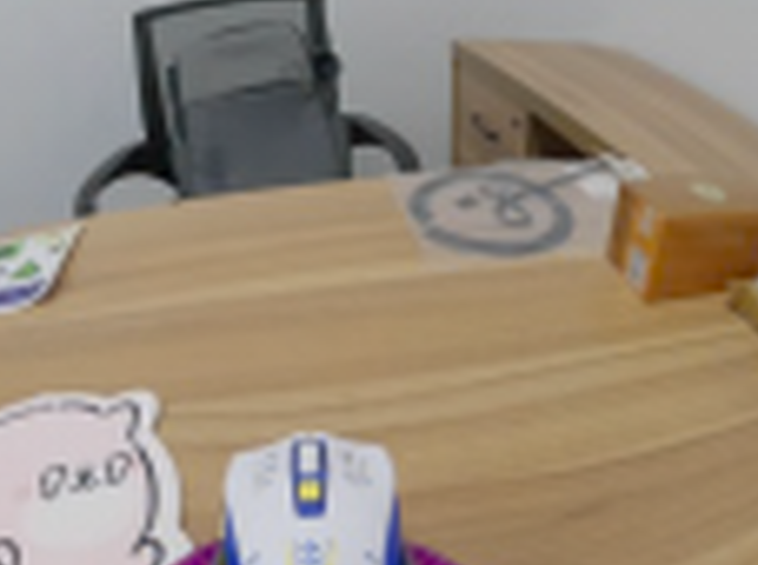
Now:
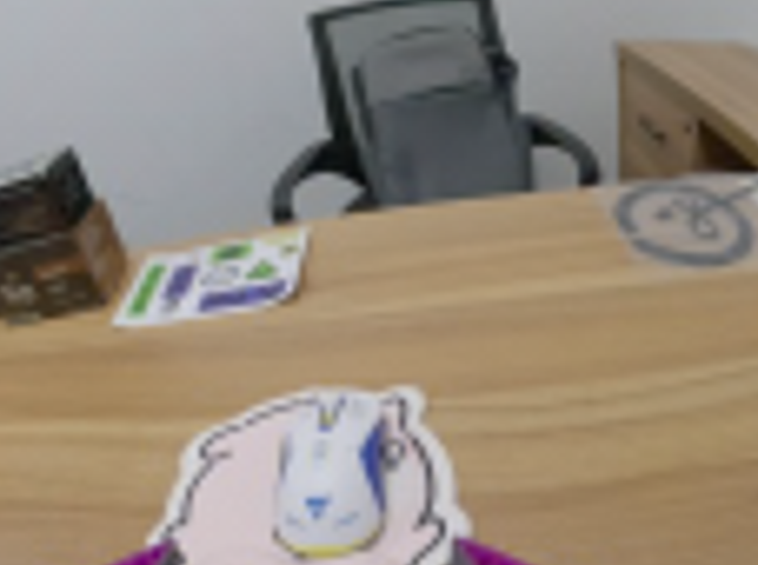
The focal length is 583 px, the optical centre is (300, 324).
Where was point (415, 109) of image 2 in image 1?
[229, 107]
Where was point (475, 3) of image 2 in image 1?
[304, 1]
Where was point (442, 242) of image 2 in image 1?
[213, 236]
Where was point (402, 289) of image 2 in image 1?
[160, 286]
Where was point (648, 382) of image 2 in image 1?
[424, 383]
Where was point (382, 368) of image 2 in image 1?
[122, 372]
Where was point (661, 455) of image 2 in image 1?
[435, 468]
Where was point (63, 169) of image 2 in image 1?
out of view
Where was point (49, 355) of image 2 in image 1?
out of view
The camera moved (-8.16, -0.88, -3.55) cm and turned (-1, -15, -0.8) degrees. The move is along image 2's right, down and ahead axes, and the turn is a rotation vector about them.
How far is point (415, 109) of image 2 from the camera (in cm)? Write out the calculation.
Match in image 1: (229, 107)
Lens distortion: too large to triangulate
Estimated depth ≈ 108.3 cm
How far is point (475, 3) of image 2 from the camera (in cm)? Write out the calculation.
Match in image 1: (304, 1)
Lens distortion: too large to triangulate
Estimated depth ≈ 110.6 cm
